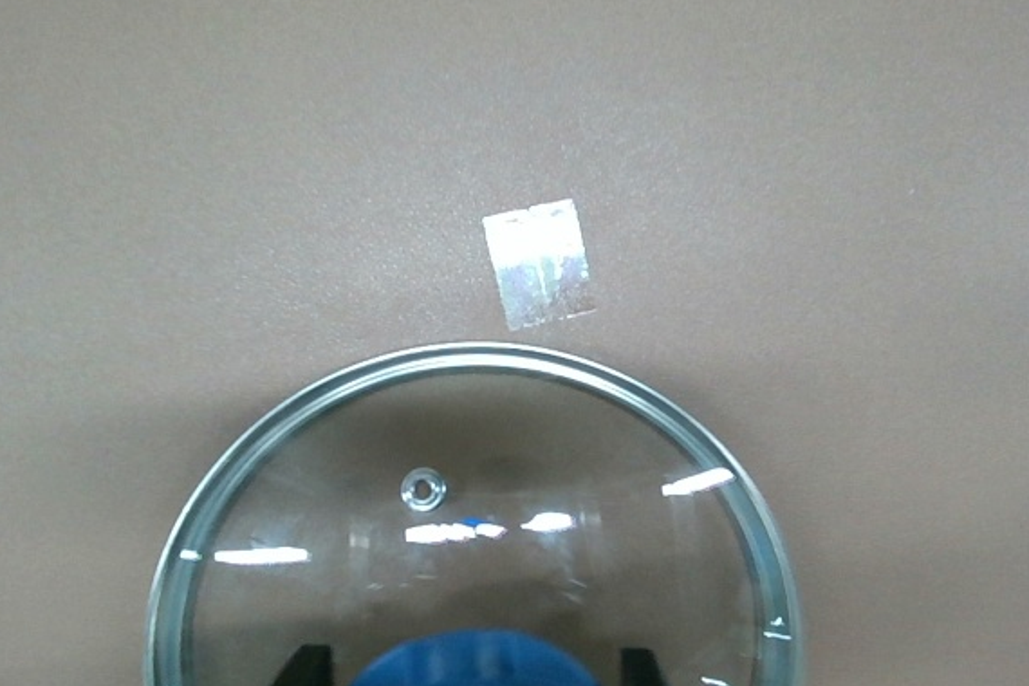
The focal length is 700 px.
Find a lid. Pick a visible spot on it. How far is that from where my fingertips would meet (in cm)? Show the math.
Where the fingertips would meet: at (476, 676), depth ≈ 16.4 cm
Lid: at (448, 486), depth ≈ 18.3 cm
Ahead = object depth − fingertip depth = 18.3 − 16.4 = 1.9 cm
Right of the fingertips ≈ -0.8 cm
Down from the fingertips ≈ -4.3 cm
Total distance = √(ahead² + right² + down²) = √(1.9² + (-0.8)² + (-4.3)²) = 4.8 cm
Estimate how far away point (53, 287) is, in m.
0.17
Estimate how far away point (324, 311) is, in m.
0.18
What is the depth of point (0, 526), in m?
0.18
